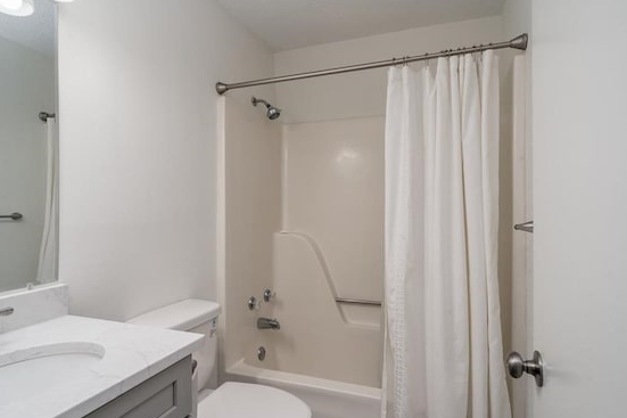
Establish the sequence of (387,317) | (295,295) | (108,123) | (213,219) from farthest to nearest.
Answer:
(295,295) > (213,219) > (387,317) > (108,123)

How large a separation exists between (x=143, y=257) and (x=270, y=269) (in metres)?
1.07

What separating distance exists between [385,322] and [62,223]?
56.3 inches

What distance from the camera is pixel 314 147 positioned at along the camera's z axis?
98.9 inches

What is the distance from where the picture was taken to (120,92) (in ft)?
4.24

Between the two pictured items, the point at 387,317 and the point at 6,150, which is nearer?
the point at 6,150

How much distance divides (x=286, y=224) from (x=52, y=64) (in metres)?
1.73

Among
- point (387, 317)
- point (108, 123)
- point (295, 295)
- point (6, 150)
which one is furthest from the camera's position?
point (295, 295)

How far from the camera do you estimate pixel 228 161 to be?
1.91 metres

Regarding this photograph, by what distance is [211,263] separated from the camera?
1810mm

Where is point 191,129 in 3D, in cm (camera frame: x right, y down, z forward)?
(-62, -40, 169)

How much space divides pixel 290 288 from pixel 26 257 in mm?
1561

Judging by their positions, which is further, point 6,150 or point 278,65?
point 278,65

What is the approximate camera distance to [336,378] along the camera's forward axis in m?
2.18

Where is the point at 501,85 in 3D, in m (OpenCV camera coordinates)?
(1.03, -0.67, 1.86)

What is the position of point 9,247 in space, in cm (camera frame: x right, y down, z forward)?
(-90, 12, 96)

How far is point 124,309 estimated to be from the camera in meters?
1.28

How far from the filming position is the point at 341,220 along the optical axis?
7.96ft

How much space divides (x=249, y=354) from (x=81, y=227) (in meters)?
1.31

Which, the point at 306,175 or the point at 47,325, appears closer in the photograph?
the point at 47,325

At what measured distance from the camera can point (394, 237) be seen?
154cm

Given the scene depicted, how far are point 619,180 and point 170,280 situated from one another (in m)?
1.56

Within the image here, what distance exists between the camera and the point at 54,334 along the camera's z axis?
0.89 m
